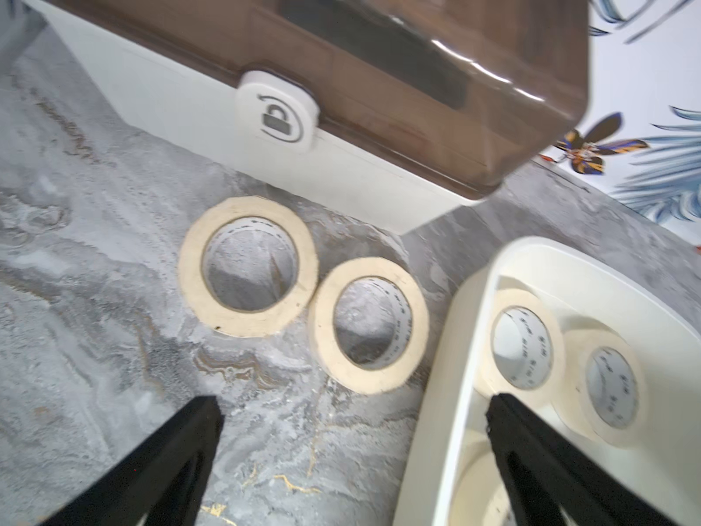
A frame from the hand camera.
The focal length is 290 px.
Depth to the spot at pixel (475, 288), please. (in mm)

279 millimeters

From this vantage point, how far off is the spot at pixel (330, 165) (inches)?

9.0 inches

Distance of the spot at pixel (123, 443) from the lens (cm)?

23.7 centimeters

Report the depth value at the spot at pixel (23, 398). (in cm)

22.5 centimeters

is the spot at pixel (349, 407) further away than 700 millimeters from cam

no

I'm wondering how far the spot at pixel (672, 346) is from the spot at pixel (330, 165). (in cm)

43.5 centimeters

